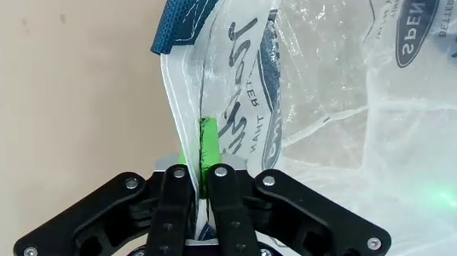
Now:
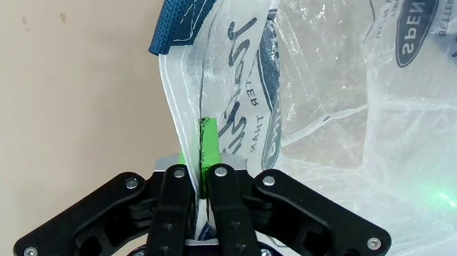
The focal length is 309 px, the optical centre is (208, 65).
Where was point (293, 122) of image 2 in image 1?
[294, 122]
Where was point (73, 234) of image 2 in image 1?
on the gripper
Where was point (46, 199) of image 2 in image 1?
[45, 199]
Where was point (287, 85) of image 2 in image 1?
[287, 86]
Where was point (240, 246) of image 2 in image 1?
on the gripper
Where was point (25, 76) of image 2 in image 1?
[24, 77]
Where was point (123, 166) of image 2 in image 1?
[122, 167]
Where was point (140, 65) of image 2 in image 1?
[139, 66]
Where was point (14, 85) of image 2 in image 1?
[14, 86]
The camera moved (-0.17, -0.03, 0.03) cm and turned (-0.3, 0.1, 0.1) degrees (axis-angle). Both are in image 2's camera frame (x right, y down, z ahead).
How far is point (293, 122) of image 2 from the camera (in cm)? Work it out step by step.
In image 1: (294, 122)
Lens distortion: small
Without the rotation = (294, 122) rotated by (0.3, -0.1, -0.1) degrees = (293, 120)
Parallax in y = 120 - 122 = -2 px, too small to triangulate
Depth ≈ 37.8 cm
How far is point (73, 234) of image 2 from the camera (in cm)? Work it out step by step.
In image 1: it moves with the camera, so can't triangulate
Depth ≈ 7.6 cm
